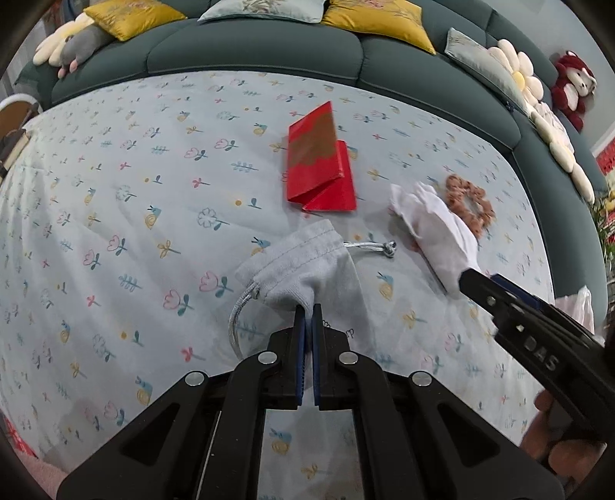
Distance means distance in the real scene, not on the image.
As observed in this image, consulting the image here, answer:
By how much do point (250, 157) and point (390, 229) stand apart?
0.465ft

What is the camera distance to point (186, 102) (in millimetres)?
225

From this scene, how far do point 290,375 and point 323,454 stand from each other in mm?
106

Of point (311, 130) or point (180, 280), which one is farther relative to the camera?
point (311, 130)

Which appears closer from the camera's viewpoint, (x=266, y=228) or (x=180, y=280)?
(x=180, y=280)

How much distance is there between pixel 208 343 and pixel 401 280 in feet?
0.490

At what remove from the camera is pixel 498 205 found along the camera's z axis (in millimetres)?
242

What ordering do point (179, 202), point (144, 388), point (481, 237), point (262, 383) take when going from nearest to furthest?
point (262, 383) < point (144, 388) < point (179, 202) < point (481, 237)

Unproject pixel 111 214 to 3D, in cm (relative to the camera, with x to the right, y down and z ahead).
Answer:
(-17.7, -3.2, 15.6)

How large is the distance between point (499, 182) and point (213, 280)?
1.302 ft

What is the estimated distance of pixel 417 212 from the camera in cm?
17.4

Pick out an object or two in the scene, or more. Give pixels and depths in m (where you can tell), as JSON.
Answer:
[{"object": "brown scrunchie", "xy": [471, 204], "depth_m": 0.226}, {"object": "crumpled white cloth", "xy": [431, 227], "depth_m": 0.172}, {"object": "grey drawstring pouch", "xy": [296, 265], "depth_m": 0.127}, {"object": "padded teal backrest", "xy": [455, 18]}, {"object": "folded red paper", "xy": [319, 165], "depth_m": 0.166}, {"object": "flower-print sheet", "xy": [115, 215], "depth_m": 0.157}]

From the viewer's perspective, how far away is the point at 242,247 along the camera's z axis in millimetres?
167

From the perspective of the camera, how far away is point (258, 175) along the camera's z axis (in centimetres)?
19.4

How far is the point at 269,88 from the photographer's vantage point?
0.254 m

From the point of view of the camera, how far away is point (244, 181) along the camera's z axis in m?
0.190

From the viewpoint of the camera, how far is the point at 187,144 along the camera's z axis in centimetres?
19.8

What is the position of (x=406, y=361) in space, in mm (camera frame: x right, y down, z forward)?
(73, 83, 151)
